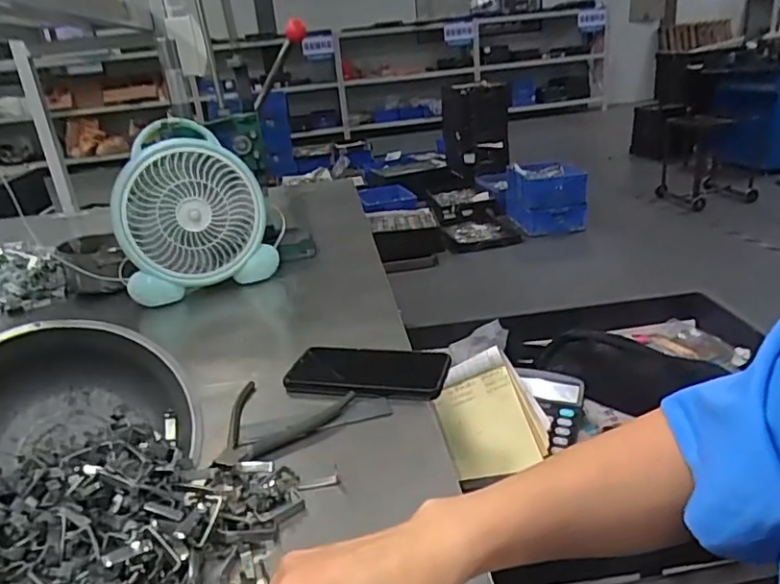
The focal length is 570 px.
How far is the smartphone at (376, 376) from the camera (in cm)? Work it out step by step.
Edge pixels: (288, 370), (446, 377)
Physical size across the view ≈ 16.3 cm
Size in the image = √((446 − 288)² + (377 − 370)²) = 158 px
Depth = focal length × physical size / size in the image = 570 × 16.3 / 158 = 58.8 cm
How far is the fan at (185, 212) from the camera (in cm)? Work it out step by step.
Edge pixels: (164, 119), (206, 287)
Physical size across the view ≈ 26.0 cm
Size in the image = √((206 − 164)² + (287 − 119)²) = 173 px
Depth = focal length × physical size / size in the image = 570 × 26.0 / 173 = 85.7 cm
